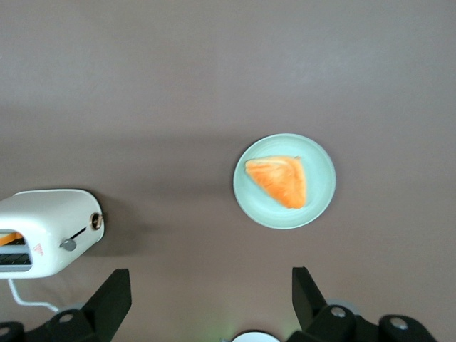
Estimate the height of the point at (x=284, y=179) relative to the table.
About 4 cm
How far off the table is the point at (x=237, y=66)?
About 0 cm
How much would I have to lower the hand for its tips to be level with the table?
About 42 cm
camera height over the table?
About 55 cm
